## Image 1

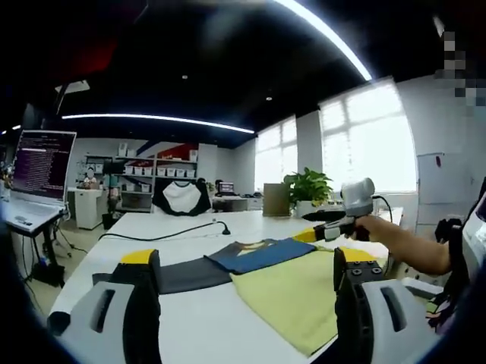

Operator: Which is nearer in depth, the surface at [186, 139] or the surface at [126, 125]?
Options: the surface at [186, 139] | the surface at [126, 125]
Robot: the surface at [126, 125]
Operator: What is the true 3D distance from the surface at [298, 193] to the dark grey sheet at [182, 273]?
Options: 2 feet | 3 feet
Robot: 3 feet
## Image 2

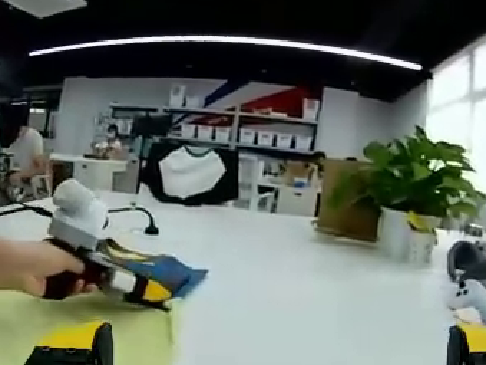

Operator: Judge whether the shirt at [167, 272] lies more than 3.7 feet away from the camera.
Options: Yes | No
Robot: No
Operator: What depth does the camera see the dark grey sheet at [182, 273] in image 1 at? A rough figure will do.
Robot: 1 foot.
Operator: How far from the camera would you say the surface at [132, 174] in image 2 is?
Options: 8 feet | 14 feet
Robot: 14 feet
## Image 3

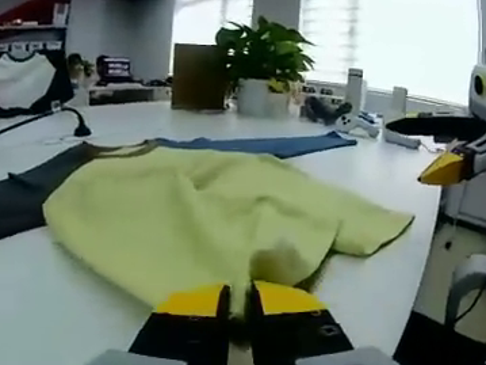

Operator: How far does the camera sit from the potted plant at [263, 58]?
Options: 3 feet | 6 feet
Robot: 3 feet
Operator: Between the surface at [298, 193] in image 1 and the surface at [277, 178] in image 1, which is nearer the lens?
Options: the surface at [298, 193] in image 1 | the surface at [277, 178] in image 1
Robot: the surface at [298, 193] in image 1
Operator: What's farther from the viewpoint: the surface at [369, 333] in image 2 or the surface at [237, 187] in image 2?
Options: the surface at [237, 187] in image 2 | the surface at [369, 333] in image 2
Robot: the surface at [237, 187] in image 2
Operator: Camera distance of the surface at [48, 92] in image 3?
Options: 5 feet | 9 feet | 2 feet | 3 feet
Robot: 3 feet
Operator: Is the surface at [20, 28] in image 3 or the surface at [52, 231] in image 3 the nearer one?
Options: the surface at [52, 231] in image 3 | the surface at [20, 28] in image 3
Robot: the surface at [52, 231] in image 3
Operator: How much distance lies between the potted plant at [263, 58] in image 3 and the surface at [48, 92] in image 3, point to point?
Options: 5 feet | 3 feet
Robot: 3 feet
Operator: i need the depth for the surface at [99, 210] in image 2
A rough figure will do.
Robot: 1 foot.
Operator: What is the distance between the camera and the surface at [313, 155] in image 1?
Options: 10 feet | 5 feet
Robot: 10 feet
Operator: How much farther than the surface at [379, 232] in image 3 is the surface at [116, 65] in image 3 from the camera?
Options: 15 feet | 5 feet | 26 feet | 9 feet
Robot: 9 feet
